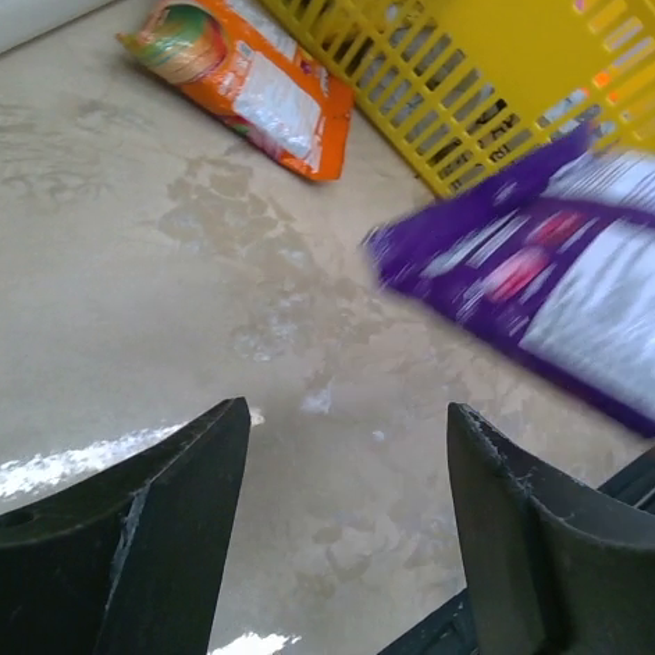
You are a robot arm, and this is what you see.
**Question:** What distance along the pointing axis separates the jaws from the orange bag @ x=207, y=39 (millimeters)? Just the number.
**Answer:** 290

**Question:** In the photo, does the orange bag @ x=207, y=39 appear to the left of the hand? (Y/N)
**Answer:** Y

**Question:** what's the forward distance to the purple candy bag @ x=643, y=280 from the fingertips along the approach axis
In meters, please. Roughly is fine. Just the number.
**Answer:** 0.04

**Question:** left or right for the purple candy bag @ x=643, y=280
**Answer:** right

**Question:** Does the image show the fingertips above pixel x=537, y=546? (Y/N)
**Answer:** Y

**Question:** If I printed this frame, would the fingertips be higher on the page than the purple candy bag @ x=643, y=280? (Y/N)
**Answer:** N

